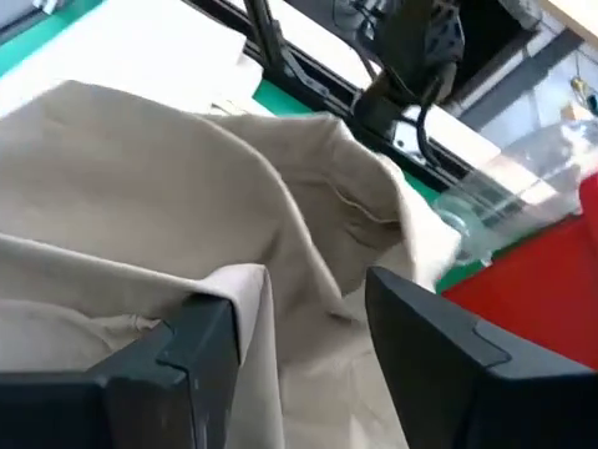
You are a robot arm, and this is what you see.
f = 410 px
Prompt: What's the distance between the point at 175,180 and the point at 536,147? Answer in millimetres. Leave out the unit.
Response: 372

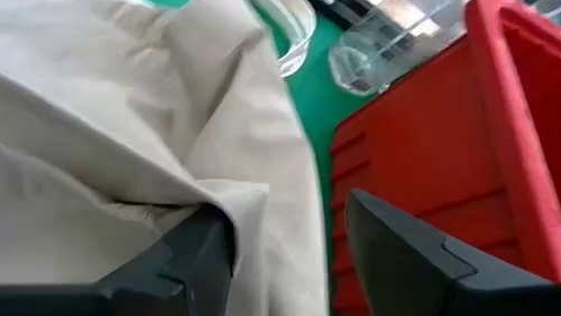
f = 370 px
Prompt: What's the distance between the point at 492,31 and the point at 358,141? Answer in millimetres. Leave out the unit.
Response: 156

